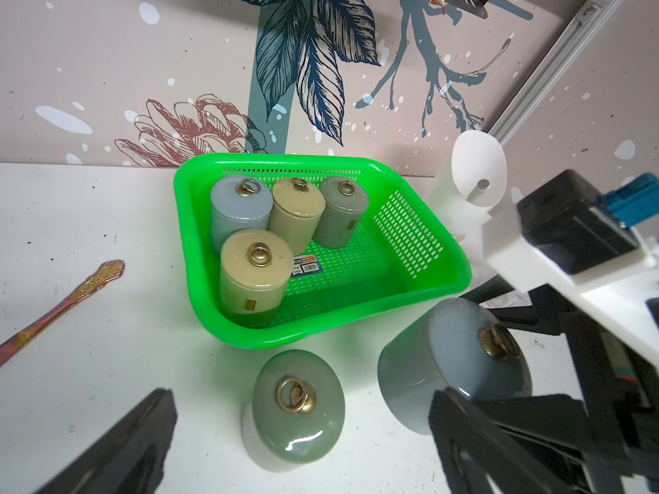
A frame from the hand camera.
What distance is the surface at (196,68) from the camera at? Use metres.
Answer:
0.420 m
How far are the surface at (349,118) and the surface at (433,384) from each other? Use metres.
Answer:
0.545 m
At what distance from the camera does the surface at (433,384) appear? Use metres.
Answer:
0.196 m
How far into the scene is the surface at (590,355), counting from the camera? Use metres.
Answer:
0.154 m
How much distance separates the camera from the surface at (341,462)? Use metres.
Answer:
0.290 m
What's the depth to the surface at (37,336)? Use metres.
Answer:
0.253 m
